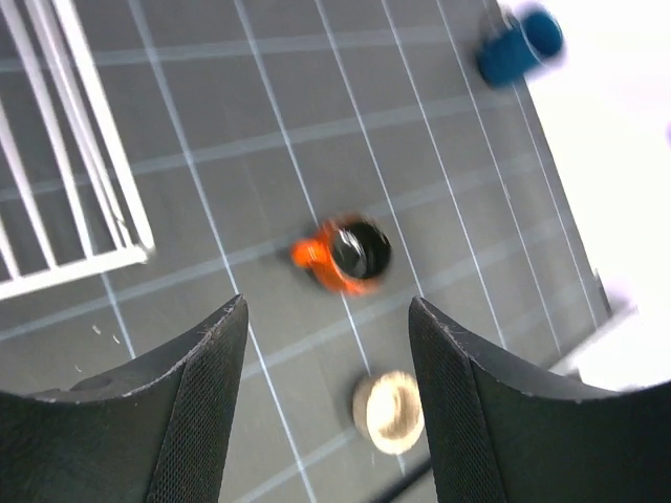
Operator: To separate the orange-brown mug located at (348, 254) from the dark blue mug located at (532, 39) by inserting the gripper between them, on which side of the orange-brown mug located at (348, 254) does it enter in the image, right or left? Format: JSON
Robot: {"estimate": "right"}
Operator: If image x increased to the left instead, would the x of the orange-brown mug located at (348, 254) minus the x of the dark blue mug located at (532, 39) be negative or positive? Format: JSON
Robot: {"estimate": "positive"}
Operator: If the items were listed from top to bottom as they appear in the image, would the orange-brown mug located at (348, 254) come after the dark blue mug located at (532, 39)? Format: JSON
Robot: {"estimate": "yes"}
